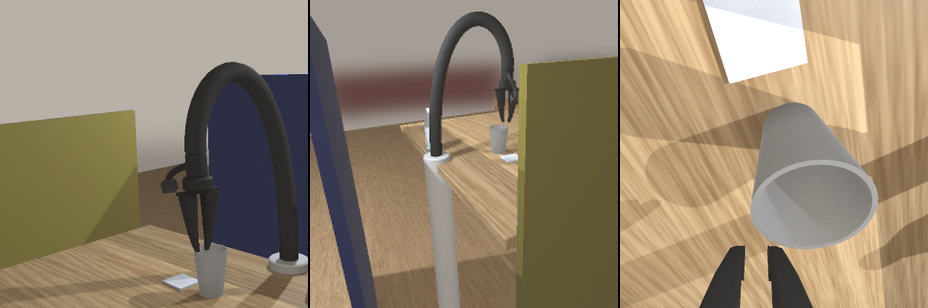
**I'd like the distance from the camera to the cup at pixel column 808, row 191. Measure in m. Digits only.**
0.194

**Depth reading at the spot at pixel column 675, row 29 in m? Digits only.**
0.170

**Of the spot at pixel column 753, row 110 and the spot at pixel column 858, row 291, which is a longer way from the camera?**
spot at pixel column 858, row 291

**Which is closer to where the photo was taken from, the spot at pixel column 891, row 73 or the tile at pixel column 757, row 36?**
tile at pixel column 757, row 36

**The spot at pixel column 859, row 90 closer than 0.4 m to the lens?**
yes

